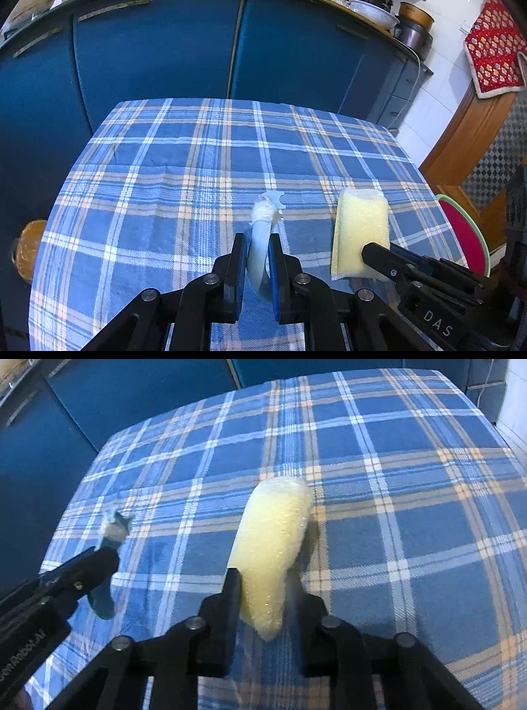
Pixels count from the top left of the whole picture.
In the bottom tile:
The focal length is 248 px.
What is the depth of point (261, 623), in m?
0.11
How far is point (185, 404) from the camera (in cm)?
49.1
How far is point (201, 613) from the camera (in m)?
0.09
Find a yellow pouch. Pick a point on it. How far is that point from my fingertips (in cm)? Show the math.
Where the fingertips would meet: pixel (264, 580), depth ≈ 12.9 cm
Yellow pouch: pixel (276, 537), depth ≈ 12.3 cm
Ahead = object depth - fingertip depth = 12.3 - 12.9 = -0.6 cm
Right of the fingertips ≈ 0.6 cm
Down from the fingertips ≈ -2.5 cm
Total distance = √(ahead² + right² + down²) = √((-0.6)² + 0.6² + (-2.5)²) = 2.6 cm
